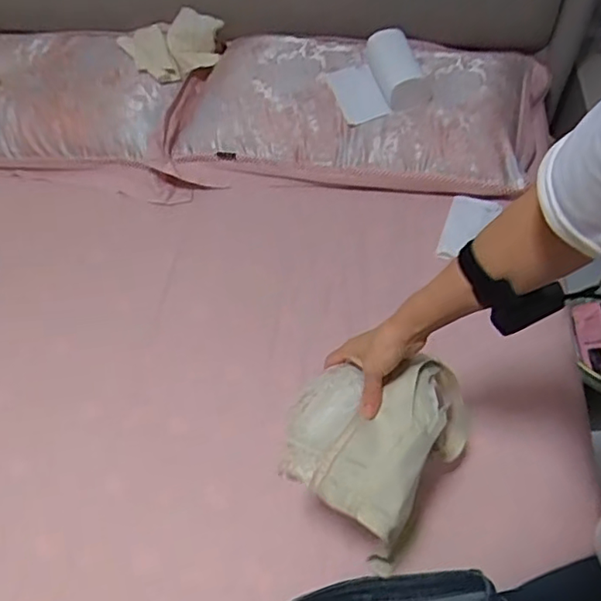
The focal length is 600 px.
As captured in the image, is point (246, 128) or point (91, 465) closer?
point (91, 465)

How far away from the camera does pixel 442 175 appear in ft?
3.625

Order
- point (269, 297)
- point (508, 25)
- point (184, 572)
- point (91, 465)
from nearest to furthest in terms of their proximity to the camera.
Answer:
point (184, 572) → point (91, 465) → point (269, 297) → point (508, 25)

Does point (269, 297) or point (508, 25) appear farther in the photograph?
point (508, 25)

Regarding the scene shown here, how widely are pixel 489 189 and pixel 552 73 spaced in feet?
1.312

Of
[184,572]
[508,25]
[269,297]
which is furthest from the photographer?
[508,25]

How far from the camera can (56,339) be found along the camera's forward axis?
1045mm

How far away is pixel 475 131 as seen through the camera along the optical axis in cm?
109.8

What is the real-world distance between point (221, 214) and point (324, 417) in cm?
61.4

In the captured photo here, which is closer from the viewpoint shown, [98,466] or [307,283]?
[98,466]

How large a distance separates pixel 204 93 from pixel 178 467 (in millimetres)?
776

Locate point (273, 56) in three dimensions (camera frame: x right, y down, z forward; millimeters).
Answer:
(-56, -498, 1220)

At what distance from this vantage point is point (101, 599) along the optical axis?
796 millimetres

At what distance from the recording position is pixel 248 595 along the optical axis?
2.579 ft

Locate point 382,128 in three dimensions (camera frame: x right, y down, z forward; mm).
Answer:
(156, -329, 1138)

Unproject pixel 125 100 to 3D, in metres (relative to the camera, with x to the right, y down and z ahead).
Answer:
(-0.342, -0.392, 1.167)

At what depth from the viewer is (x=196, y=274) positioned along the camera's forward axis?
3.617 ft

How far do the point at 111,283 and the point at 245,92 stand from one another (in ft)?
1.511

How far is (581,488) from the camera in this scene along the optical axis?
833 mm

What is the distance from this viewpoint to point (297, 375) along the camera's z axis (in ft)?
3.262

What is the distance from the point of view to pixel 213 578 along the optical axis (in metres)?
0.806

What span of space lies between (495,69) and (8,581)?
120.4 cm

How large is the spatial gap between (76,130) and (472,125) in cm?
77.4
